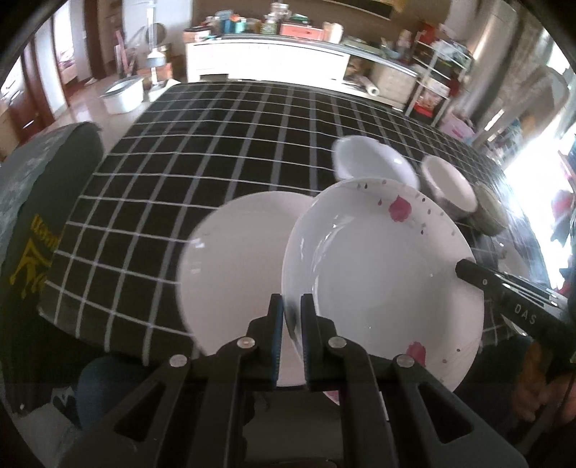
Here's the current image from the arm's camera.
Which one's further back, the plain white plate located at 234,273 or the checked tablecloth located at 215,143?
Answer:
the checked tablecloth
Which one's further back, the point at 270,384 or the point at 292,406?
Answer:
the point at 292,406
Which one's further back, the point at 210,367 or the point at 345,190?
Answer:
the point at 345,190
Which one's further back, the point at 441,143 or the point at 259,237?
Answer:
the point at 441,143
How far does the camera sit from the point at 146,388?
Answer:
1.9 inches
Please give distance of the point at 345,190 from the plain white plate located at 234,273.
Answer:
4.5 inches
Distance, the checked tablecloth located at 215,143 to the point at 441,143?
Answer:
21.8 inches
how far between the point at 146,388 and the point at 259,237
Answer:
6.5 inches
